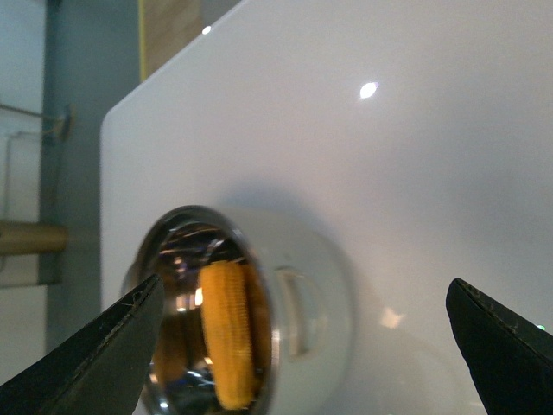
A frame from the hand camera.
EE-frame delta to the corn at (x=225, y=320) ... 6.2 centimetres to the left, 21.2 centimetres down and 18.2 centimetres forward
